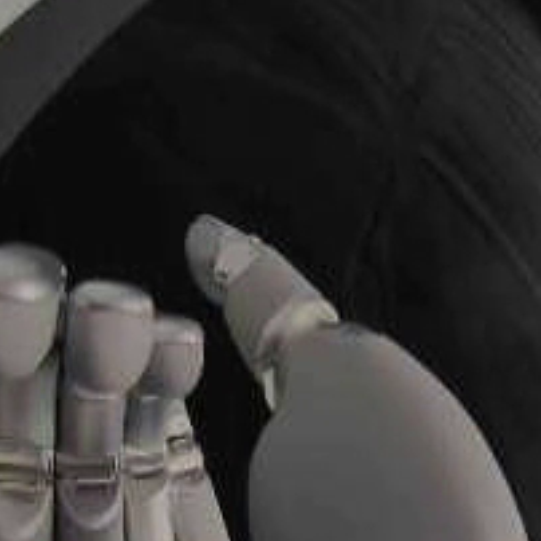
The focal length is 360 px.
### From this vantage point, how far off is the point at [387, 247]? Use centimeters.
85.8 cm.

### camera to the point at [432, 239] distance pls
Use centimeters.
94.3 cm.

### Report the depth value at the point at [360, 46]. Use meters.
0.980 m.

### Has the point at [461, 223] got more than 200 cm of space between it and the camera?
No.

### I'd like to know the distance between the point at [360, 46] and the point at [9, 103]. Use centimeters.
99.7 cm.

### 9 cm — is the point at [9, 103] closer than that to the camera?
No.

